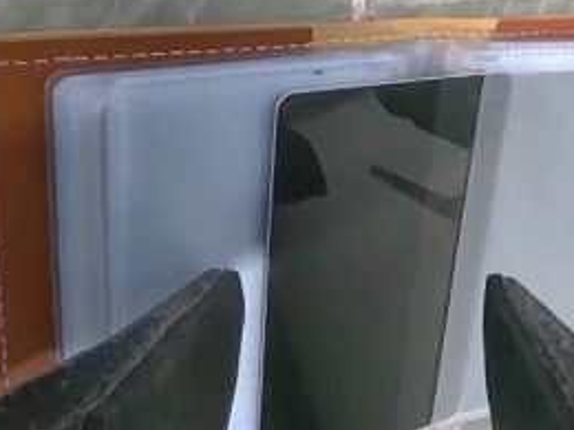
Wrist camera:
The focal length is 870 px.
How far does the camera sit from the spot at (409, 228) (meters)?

0.172 meters

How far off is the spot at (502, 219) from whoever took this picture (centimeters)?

18.4 centimeters

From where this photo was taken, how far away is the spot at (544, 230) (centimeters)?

19.2 centimeters

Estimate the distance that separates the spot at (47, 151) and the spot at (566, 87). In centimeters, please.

10.5 centimeters

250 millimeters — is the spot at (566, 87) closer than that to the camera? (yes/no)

Yes

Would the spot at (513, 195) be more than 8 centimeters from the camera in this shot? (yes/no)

Yes

